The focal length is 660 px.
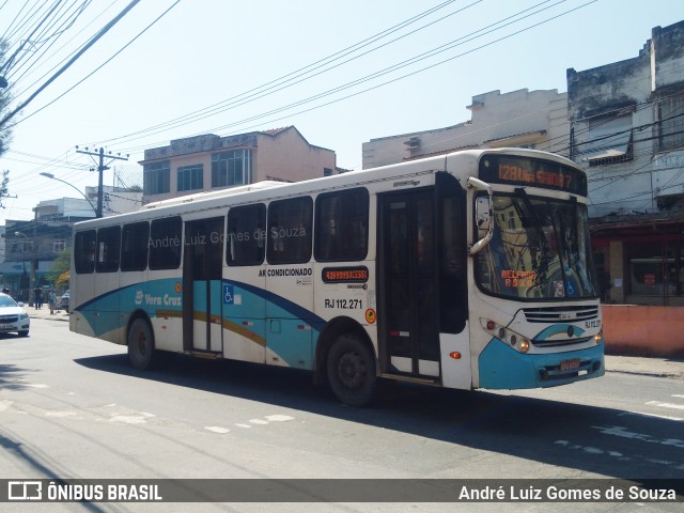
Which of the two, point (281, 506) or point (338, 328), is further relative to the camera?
point (338, 328)

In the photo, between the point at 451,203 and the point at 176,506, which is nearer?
the point at 176,506

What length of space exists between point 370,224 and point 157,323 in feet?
21.2

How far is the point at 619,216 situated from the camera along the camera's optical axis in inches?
775

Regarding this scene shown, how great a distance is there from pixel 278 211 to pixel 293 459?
4.87 meters

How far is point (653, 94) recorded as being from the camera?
69.0 feet

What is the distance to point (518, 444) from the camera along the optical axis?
7.66 m

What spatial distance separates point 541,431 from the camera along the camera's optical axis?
27.2 feet

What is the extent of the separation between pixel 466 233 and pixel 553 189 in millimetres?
1564

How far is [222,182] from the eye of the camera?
4291 centimetres

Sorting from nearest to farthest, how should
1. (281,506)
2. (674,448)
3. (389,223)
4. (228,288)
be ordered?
1. (281,506)
2. (674,448)
3. (389,223)
4. (228,288)

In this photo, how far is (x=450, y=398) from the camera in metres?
10.4

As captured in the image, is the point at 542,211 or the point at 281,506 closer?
the point at 281,506

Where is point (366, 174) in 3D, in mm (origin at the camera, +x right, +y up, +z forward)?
(345, 1173, 9500)

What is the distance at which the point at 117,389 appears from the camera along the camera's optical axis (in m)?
11.9

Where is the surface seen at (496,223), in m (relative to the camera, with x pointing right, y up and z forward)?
(1.89, 0.40, 8.09)

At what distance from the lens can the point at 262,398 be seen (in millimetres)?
10875

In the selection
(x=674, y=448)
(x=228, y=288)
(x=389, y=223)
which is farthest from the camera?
(x=228, y=288)

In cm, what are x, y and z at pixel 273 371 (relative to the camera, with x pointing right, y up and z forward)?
(-146, -243, 1398)

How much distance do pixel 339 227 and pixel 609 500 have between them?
5394 millimetres

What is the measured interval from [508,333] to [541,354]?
0.50 metres

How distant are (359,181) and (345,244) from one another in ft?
3.08

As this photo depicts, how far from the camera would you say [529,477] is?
20.9ft
